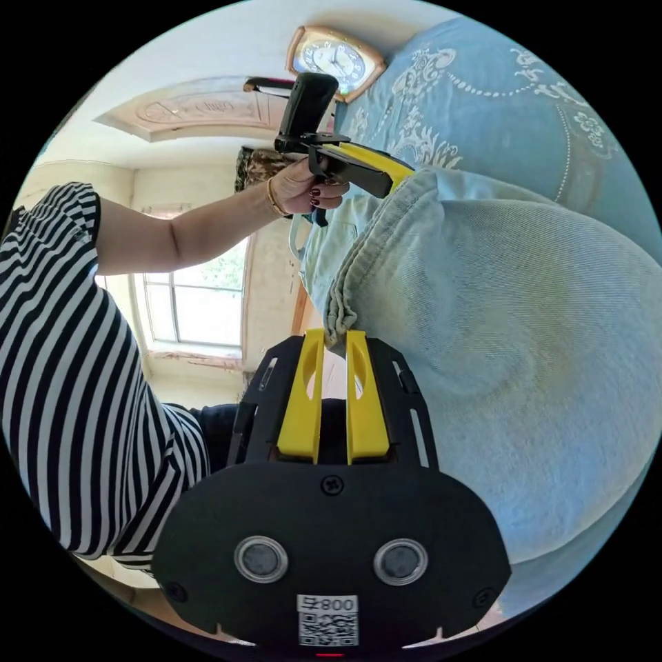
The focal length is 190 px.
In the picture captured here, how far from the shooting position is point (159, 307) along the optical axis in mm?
3361

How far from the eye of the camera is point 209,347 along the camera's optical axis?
166.11 inches

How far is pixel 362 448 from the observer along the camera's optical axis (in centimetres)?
6.1

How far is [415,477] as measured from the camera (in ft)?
0.147

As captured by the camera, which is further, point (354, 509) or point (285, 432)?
point (285, 432)

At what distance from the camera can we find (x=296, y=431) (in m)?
0.066

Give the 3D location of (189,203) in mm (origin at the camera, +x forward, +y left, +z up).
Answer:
(2380, 2462, 2370)

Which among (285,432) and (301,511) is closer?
(301,511)

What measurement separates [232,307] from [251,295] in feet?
1.936

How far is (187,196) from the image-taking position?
2.288 meters

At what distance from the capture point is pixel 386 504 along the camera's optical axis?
3.9 cm

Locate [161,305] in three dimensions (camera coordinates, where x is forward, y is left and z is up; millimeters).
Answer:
(3353, 3809, 751)

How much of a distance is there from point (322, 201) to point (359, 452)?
275 mm

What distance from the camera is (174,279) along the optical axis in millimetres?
3176

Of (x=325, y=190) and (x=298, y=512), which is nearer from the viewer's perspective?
(x=298, y=512)

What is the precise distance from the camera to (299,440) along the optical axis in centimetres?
6.3

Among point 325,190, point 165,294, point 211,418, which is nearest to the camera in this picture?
point 325,190

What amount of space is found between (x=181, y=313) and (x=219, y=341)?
1149 mm

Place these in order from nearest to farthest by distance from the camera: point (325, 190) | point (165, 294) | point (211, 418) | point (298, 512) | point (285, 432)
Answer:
point (298, 512) < point (285, 432) < point (325, 190) < point (211, 418) < point (165, 294)

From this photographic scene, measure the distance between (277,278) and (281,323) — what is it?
997 millimetres

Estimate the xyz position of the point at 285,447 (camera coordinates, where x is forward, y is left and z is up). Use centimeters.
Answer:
(6.1, 1.5, -3.8)

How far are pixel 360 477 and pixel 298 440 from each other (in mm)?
26

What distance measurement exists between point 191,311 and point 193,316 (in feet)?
0.466
